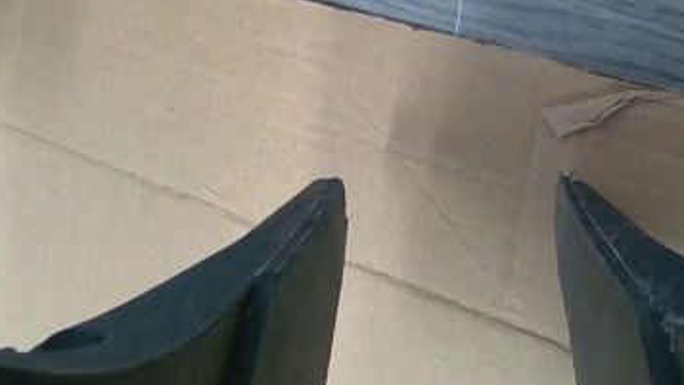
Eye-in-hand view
### Is the fingertip distance to the cardboard at pixel (131, 110) shorter than 3 inches?
Nope

